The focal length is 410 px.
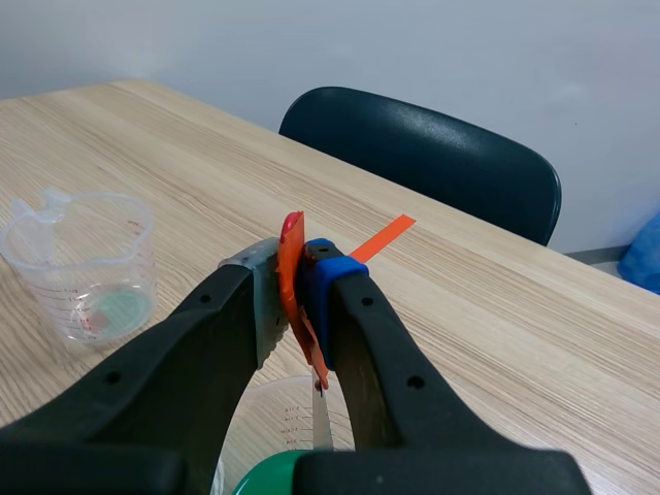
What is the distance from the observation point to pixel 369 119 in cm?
62.0

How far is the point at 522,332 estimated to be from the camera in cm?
36.1

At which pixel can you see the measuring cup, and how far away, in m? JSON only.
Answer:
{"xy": [88, 268], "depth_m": 0.258}

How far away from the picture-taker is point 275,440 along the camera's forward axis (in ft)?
0.854

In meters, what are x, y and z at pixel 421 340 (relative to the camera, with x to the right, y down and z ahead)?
(0.072, 0.081, 0.342)

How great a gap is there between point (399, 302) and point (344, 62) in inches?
27.47

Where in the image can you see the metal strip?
(320, 421)

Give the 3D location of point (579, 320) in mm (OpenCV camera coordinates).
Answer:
(231, 71, 380)

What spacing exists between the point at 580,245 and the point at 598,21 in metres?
0.858

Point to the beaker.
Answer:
(274, 417)

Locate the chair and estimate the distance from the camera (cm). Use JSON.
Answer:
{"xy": [434, 154], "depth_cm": 57.8}

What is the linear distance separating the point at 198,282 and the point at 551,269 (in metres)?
0.368

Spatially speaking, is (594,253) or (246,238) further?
(594,253)

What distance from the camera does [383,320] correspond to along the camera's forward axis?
0.080 metres

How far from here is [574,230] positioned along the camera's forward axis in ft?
4.926

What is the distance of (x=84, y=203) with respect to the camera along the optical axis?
1.021 feet

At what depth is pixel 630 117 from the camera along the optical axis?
1223mm

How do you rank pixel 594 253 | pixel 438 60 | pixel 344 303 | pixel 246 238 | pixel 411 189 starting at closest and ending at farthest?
pixel 344 303, pixel 246 238, pixel 411 189, pixel 438 60, pixel 594 253

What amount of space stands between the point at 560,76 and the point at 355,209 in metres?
0.910

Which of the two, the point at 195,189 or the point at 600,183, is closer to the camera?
the point at 195,189

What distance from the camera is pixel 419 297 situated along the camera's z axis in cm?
38.5
